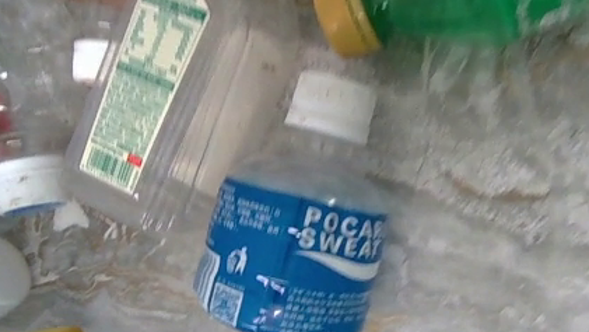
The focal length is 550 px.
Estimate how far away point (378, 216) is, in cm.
18.7
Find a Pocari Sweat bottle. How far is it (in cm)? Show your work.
Pixel: (290, 262)
Edges: (200, 265), (369, 305)
Size in pixels = sqrt((369 - 200)^2 + (305 - 265)^2) = 174 px
Real size: about 5.9 cm
Depth = focal length * real size / size in pixels = 550 * 5.9 / 174 = 18.6 cm
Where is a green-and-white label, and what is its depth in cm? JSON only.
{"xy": [172, 13], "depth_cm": 19.4}
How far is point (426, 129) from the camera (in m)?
0.225
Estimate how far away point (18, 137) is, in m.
0.229
